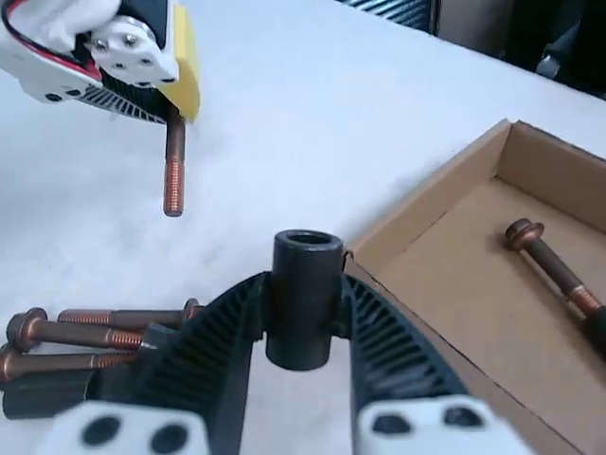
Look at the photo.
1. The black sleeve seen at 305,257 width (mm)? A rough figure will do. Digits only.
21
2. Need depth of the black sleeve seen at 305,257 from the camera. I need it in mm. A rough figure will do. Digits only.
120
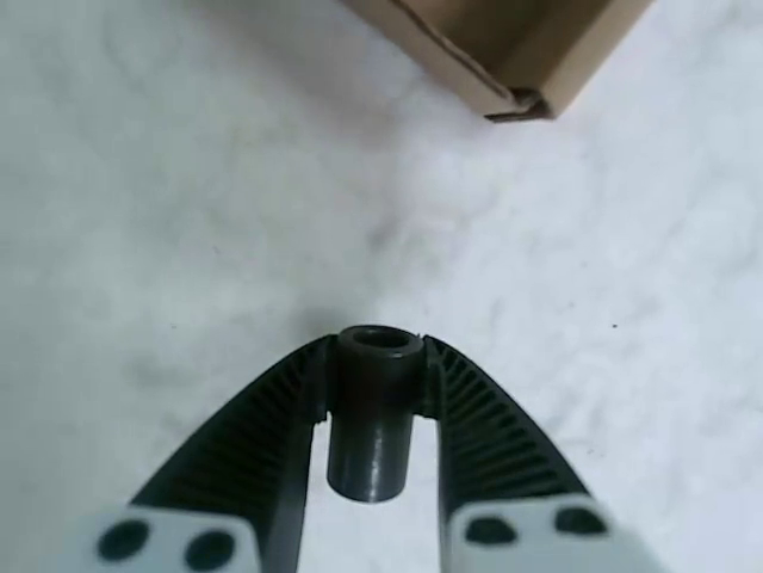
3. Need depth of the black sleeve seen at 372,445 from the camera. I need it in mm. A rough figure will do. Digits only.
120
